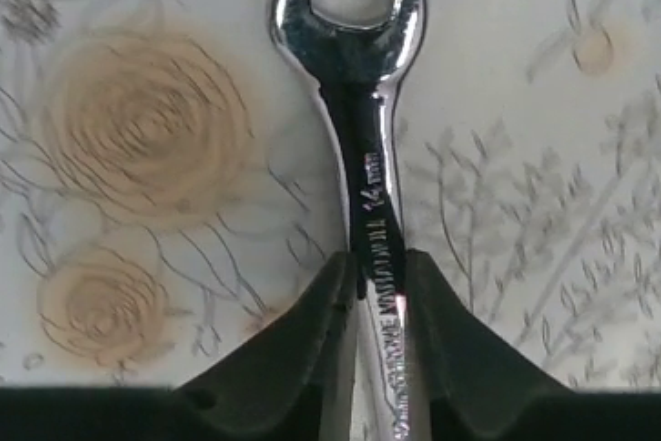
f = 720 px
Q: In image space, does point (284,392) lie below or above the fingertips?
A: below
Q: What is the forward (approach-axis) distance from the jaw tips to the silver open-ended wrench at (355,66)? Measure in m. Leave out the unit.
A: 0.021
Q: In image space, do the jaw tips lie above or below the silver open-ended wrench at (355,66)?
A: below
